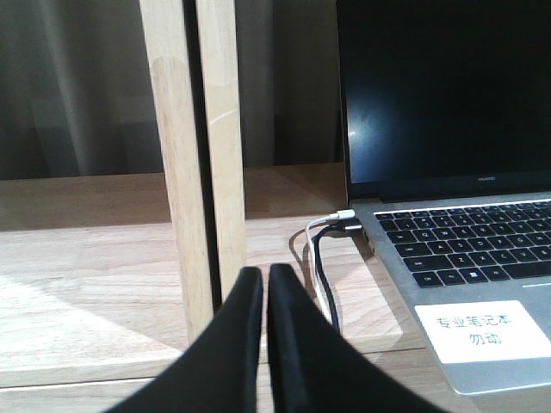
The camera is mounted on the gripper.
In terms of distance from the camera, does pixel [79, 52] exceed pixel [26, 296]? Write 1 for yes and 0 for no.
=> 1
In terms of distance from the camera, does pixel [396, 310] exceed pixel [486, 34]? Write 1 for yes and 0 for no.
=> 0
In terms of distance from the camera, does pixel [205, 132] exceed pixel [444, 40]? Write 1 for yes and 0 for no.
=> 0
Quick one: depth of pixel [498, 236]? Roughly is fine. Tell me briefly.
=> 39 cm from the camera.
